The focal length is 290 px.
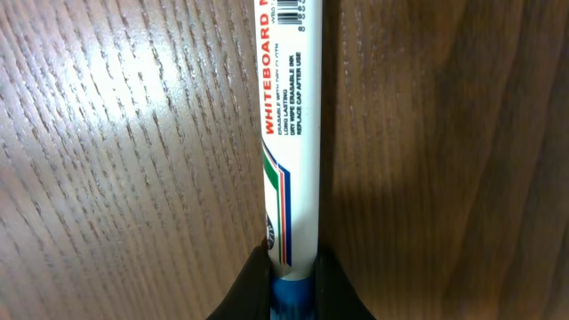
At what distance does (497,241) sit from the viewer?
0.09 m

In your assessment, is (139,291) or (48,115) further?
(139,291)

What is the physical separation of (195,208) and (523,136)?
9.9cm

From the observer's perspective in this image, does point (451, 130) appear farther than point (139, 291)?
No

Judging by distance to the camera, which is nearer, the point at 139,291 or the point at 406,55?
the point at 406,55

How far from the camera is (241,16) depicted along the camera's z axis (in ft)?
0.24

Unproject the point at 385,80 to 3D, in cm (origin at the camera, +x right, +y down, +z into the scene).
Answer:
(2.6, -2.2, 7.7)

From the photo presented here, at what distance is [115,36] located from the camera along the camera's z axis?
0.07 metres

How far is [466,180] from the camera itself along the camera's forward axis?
8.6 centimetres

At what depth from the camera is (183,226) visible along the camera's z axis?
0.09m

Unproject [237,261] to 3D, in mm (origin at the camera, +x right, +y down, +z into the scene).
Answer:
(-16, 34, 97)

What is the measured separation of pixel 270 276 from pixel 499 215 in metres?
0.07

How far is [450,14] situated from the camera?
72mm

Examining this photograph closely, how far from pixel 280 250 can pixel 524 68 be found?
0.266ft

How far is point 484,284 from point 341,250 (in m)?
0.05

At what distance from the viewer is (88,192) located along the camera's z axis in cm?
9.0

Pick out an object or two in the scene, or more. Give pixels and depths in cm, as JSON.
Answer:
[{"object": "whiteboard marker", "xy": [292, 133], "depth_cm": 6.9}]

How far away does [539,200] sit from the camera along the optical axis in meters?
0.09
